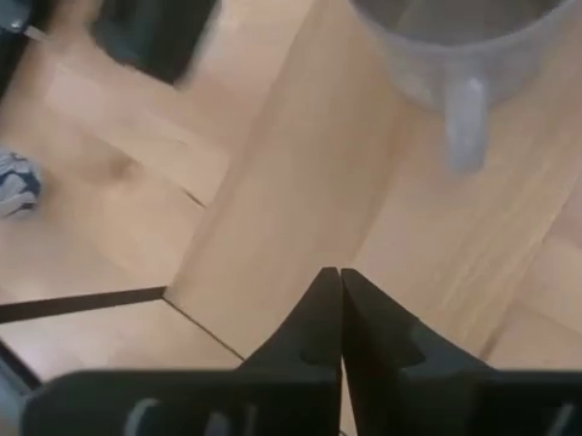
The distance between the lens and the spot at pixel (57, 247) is 406 millimeters.
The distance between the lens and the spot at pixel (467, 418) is 39 millimeters.
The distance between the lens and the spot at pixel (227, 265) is 286 millimeters.
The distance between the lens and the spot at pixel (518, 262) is 219 millimeters.
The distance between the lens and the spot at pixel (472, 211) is 229 millimeters.
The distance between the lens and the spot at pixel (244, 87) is 340 millimeters.
